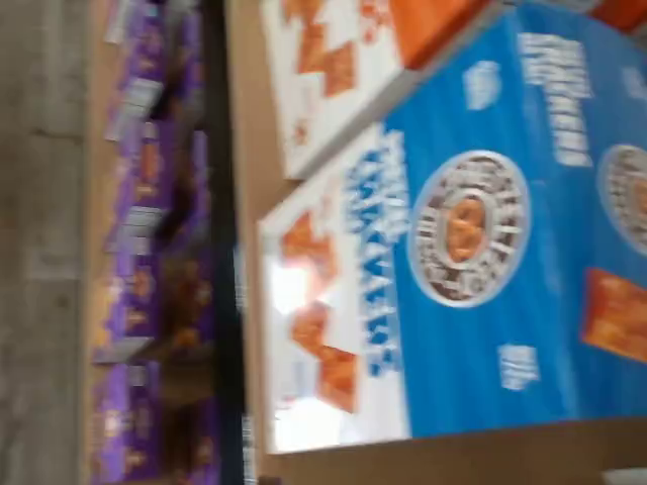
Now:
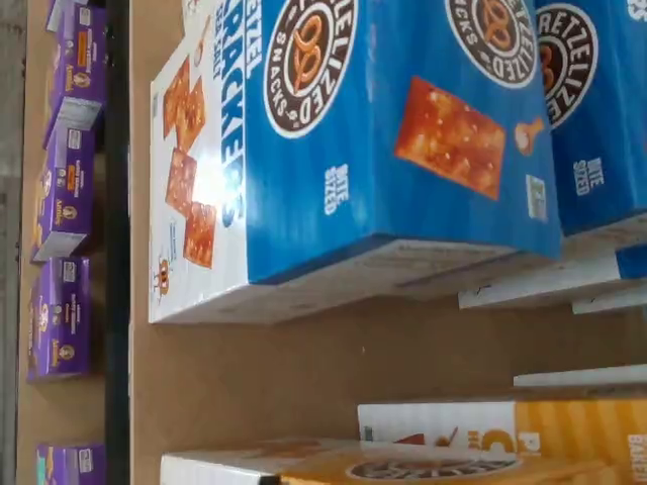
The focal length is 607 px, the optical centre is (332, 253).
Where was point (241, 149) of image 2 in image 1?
[387, 306]
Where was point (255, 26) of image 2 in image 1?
[396, 196]
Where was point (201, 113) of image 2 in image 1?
[333, 264]
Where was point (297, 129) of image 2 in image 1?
[459, 299]
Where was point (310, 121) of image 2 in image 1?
[475, 295]
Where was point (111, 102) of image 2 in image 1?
[216, 235]
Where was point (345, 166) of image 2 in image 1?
[529, 347]
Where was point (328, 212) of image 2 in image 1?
[506, 387]
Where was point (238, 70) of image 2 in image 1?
[378, 232]
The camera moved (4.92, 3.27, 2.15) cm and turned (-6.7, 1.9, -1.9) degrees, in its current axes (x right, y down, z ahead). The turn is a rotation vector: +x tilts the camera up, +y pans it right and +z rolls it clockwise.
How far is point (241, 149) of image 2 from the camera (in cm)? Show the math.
In image 1: (387, 306)
Lens distortion: small
Corrected for the turn = (387, 306) rotated by (6.7, -1.9, 1.9) degrees = (366, 236)
Disparity in x = 366 - 241 = 125 px
Pixels from centre = 366 - 332 = 34 px
Depth = (focal length · move right - pixels from centre · move ahead) / disparity = (607 · 4.92 - 34 · 2.15) / 125 = (2986.44 - 73.1) / 125 = 2913.34 / 125 = 23.3 cm
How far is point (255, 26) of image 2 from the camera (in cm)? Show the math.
In image 1: (396, 196)
Lens distortion: small
Corrected for the turn = (396, 196) rotated by (6.7, -1.9, 1.9) degrees = (380, 125)
Disparity in x = 380 - 255 = 125 px
Pixels from centre = 380 - 332 = 48 px
Depth = (focal length · move right - pixels from centre · move ahead) / disparity = (607 · 4.92 - 48 · 2.15) / 125 = (2986.44 - 103.2) / 125 = 2883.24 / 125 = 23.1 cm
